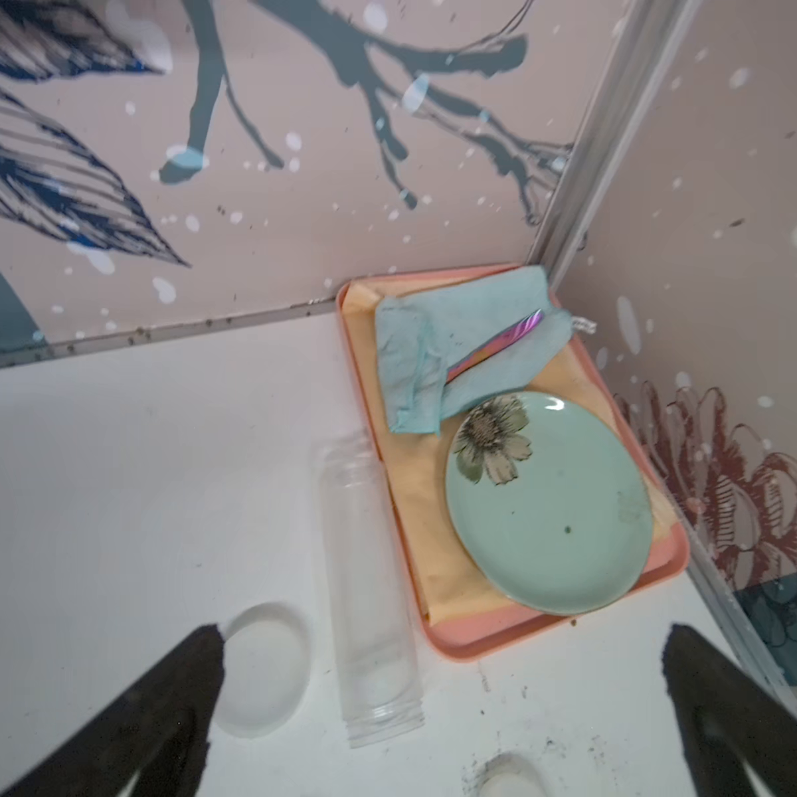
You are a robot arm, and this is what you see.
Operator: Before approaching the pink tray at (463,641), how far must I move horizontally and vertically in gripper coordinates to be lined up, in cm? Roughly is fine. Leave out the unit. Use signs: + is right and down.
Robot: (+2, +23)
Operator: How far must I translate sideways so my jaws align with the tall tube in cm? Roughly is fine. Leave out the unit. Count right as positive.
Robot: -6
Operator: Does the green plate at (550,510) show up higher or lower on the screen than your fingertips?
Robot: Higher.
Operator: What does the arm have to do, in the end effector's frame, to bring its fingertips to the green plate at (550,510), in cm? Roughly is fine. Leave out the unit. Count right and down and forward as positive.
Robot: (+10, +19, +26)
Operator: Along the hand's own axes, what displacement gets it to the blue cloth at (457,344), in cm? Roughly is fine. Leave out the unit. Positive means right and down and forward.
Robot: (+1, +9, +40)
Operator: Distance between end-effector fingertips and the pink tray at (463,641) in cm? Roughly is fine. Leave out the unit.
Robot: 29
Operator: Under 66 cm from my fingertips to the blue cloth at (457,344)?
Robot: Yes.
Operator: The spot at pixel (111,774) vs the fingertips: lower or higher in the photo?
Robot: Lower.
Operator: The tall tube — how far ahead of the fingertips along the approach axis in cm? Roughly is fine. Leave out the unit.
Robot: 20
